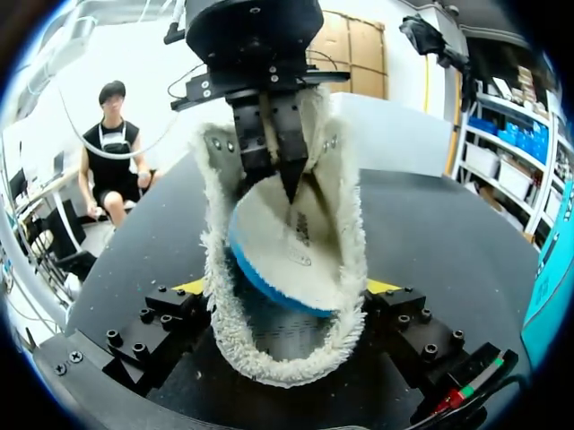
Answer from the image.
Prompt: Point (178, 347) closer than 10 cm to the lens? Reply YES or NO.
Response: YES.

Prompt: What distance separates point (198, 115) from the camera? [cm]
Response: 127

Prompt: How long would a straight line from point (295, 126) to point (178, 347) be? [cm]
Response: 15

